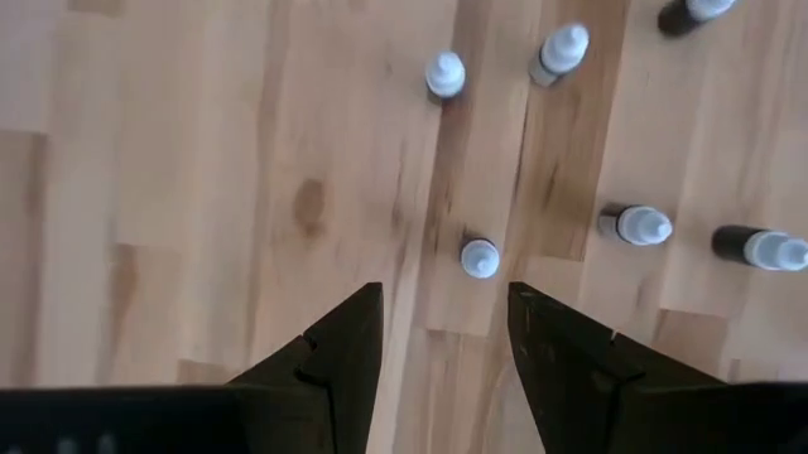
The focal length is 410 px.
- From the camera's view, which way would the bottle located at column 559, row 56 have to be slid to move it toward the gripper, right or left?
- left
- In standard image coordinates, where y grows downward, which of the bottle located at column 559, row 56 or the white cap located at column 477, row 254 has the larger y value?
- the white cap
